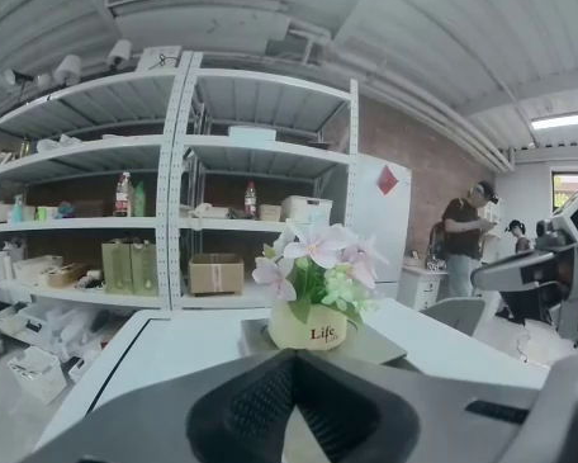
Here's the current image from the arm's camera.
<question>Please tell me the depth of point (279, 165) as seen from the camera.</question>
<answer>About 4.2 ft</answer>
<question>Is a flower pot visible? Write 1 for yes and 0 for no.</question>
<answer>1</answer>
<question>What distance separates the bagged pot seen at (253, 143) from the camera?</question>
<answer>Not in view</answer>
